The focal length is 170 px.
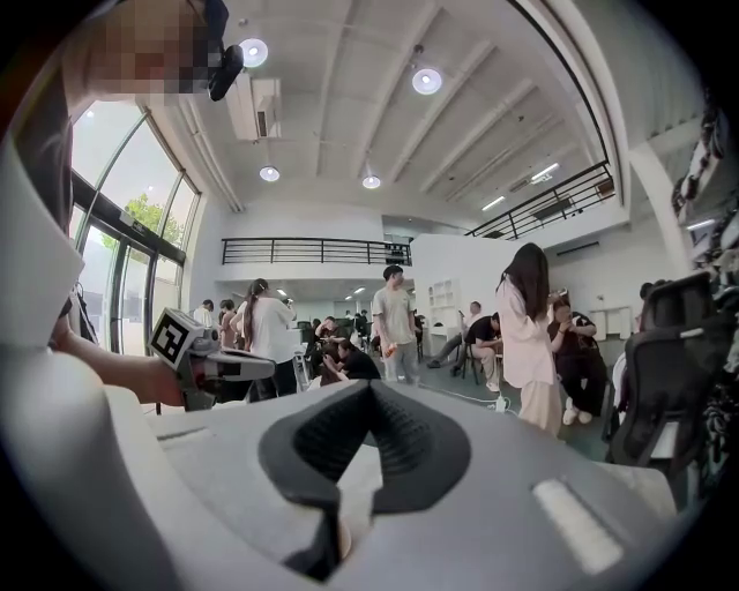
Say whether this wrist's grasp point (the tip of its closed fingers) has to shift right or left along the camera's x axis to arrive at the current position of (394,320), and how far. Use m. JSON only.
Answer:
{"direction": "right", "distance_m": 0.303}

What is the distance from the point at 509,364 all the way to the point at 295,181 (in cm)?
758.9

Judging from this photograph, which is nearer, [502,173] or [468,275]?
[468,275]

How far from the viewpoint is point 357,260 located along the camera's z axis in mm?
5912

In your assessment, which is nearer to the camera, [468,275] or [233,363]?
[233,363]

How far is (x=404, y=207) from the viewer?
21.702 feet

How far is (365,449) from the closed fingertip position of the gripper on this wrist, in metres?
0.55

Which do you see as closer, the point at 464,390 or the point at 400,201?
the point at 464,390

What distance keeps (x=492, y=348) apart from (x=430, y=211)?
649.3 centimetres

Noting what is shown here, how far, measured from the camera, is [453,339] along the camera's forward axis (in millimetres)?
3574

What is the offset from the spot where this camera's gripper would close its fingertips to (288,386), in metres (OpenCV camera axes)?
(-0.940, 1.006, 1.656)

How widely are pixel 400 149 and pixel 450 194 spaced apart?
3.11 metres

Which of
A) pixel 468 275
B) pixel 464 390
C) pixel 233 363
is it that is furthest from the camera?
pixel 468 275

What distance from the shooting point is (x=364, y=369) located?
2.25m

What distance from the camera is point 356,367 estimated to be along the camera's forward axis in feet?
7.32

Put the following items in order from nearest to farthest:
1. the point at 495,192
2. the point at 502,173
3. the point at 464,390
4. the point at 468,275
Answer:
the point at 464,390
the point at 468,275
the point at 502,173
the point at 495,192

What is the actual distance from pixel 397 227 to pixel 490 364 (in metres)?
6.30

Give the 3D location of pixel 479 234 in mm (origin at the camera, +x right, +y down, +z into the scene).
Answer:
(3942, -2146, 5477)

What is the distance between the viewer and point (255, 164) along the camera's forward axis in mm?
4349

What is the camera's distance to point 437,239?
192.60 inches

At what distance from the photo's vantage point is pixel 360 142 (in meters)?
4.62

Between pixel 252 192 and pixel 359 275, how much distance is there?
5.10 metres

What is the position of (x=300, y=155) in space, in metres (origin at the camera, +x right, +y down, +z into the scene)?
(-2.312, -4.647, 4.654)

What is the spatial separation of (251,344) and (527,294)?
96.79 inches

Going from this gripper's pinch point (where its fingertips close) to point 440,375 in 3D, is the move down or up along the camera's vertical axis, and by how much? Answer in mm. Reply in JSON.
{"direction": "down", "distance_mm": 1483}

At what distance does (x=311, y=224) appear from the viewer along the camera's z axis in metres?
5.62

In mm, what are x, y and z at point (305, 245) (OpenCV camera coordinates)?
(-2175, -1653, 5524)
